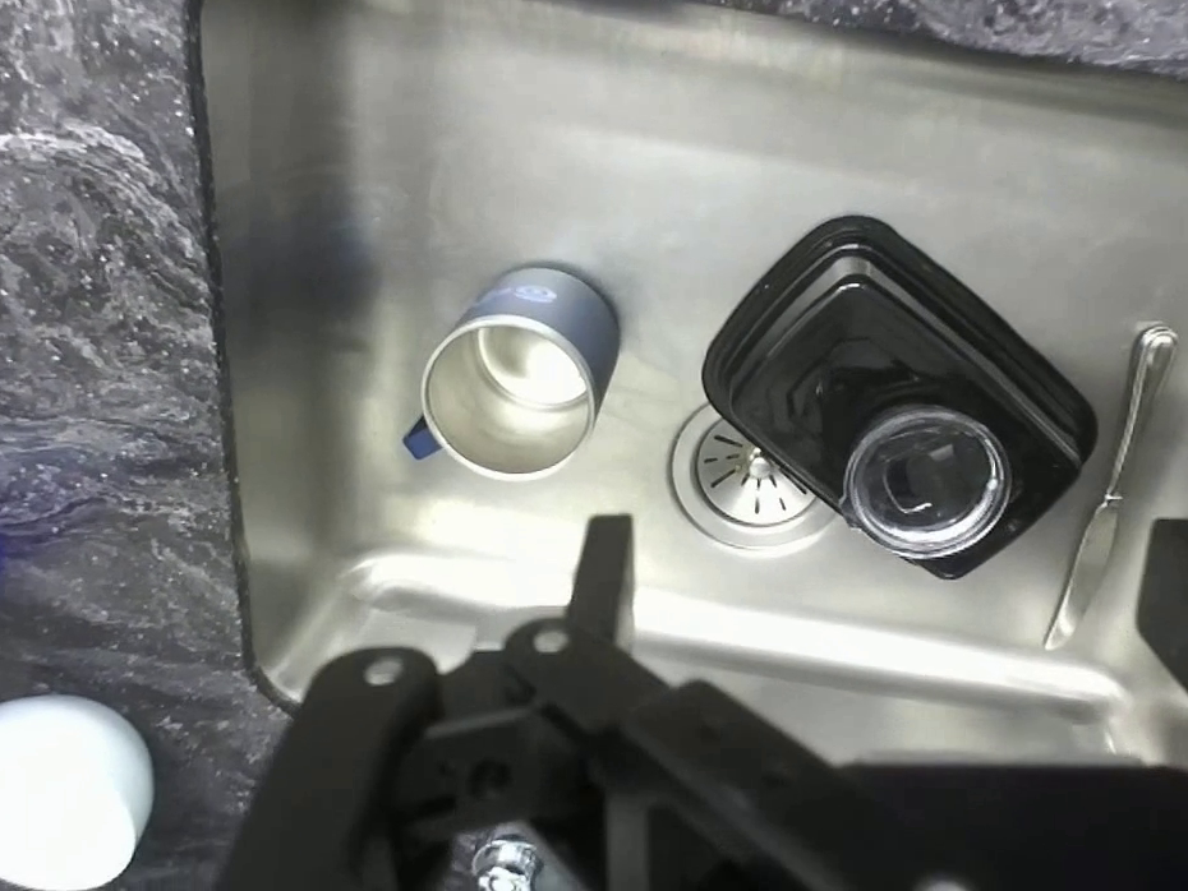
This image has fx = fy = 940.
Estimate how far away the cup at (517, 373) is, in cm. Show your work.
True size: about 12.3 cm
Opposite edges: (488, 475), (548, 267)
Size in pixels = sqrt((548 - 488)^2 + (475 - 267)^2) = 216 px
Depth = focal length * true size / size in pixels = 940 * 12.3 / 216 = 53.5 cm
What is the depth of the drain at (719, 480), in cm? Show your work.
True size: about 10.0 cm
Opposite edges: (676, 443), (791, 542)
Size in pixels = sqrt((791 - 676)^2 + (542 - 443)^2) = 152 px
Depth = focal length * true size / size in pixels = 940 * 10.0 / 152 = 61.8 cm
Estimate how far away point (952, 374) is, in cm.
50.0
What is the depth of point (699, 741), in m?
0.089
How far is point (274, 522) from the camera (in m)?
0.519
